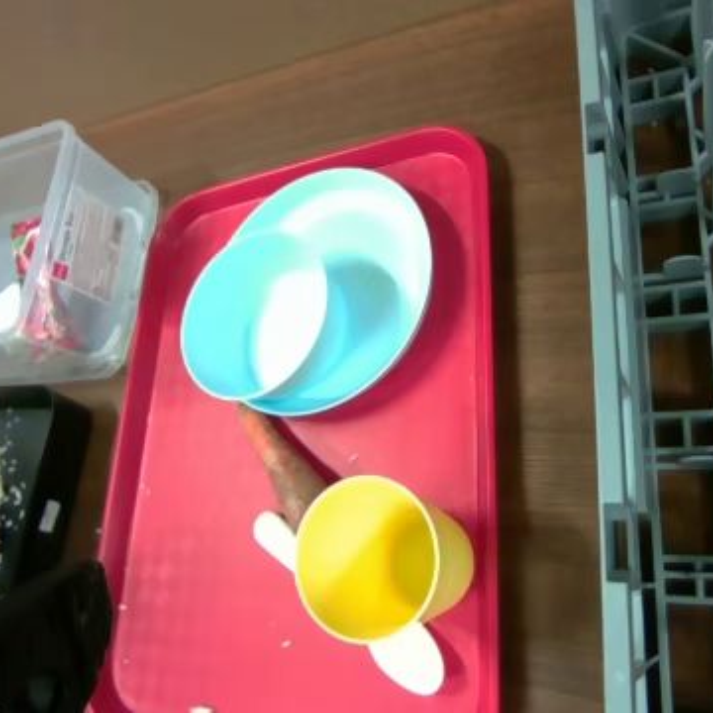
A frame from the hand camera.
**In this image, is the spoon at (x=403, y=664) less than 10 centimeters from the tips of the fingers? Return JSON.**
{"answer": false}

